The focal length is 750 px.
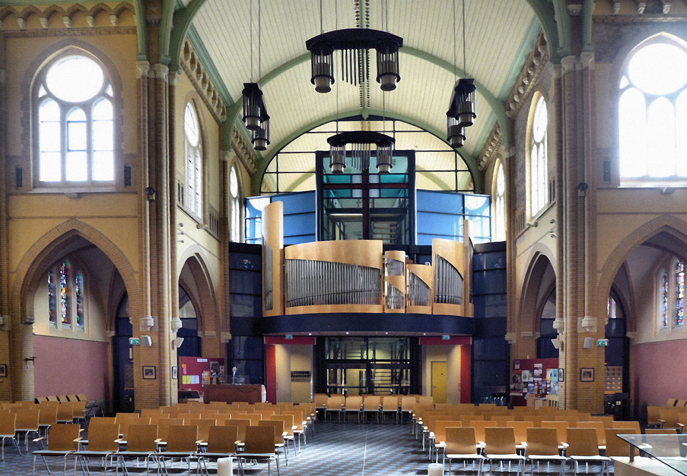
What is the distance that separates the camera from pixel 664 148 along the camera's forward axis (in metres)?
19.1

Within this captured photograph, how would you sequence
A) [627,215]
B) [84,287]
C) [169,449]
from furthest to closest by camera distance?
[84,287]
[627,215]
[169,449]

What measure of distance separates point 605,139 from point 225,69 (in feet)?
41.2

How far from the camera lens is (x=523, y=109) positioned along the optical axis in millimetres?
24344

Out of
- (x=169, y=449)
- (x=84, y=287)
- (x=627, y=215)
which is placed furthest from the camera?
(x=84, y=287)

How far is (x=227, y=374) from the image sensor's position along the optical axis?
26.7 m

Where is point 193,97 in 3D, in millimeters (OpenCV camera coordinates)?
(-4599, -4303, 22859)

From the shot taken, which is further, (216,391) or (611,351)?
(611,351)

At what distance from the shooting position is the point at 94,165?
20.0 m

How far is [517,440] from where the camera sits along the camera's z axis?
12.1m

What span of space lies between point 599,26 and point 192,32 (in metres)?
11.2

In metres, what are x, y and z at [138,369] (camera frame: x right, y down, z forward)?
(-5.23, 3.35, 19.06)

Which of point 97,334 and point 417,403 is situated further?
point 97,334

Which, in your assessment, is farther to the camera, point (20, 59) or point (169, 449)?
point (20, 59)

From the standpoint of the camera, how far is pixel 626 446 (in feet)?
33.9

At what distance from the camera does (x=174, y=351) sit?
65.5 ft

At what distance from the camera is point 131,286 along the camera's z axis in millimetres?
19188

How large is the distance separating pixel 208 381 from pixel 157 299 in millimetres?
6310

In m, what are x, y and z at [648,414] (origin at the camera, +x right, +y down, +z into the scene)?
(7.33, 4.23, 17.94)

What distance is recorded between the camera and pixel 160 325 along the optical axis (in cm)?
1916

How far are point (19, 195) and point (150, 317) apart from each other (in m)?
4.88

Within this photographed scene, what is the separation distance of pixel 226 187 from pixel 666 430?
61.5ft

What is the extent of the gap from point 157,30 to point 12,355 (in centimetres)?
925
